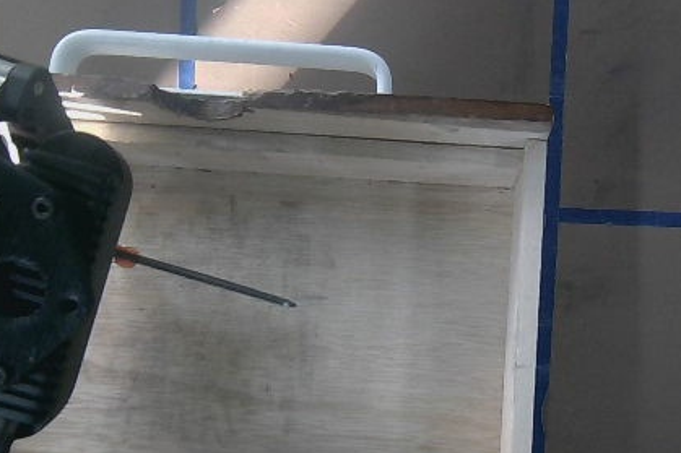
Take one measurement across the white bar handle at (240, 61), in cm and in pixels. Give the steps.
Actual size ≈ 16.0 cm
Edges: (53, 49), (389, 71)
Size in the image = √((389 − 53)² + (71 − 49)²) = 337 px
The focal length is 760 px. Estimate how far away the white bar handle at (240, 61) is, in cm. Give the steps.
Depth = focal length × actual size ÷ size in the image = 760 × 16.0 ÷ 337 = 36.1 cm
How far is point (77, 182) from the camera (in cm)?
23.8
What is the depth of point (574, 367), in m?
0.505
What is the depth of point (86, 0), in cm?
48.3
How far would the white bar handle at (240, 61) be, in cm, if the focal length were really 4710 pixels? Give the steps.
Depth = focal length × actual size ÷ size in the image = 4710 × 16.0 ÷ 337 = 223.6 cm
